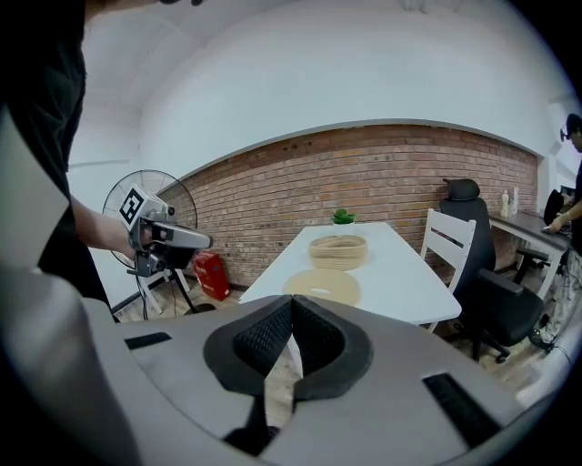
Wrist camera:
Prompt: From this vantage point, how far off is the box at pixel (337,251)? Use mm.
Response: I'd estimate 453 mm.

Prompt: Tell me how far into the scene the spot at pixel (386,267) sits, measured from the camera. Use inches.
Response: It's roughly 16.6 in from the lens.

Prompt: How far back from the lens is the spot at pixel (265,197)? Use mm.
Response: The camera is 1159 mm from the spot at pixel (265,197).

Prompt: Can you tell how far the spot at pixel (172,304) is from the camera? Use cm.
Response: Somewhere near 140.4 cm.

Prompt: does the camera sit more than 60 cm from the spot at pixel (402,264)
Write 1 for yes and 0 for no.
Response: 0

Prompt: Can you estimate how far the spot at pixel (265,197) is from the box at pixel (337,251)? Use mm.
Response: Around 873 mm.

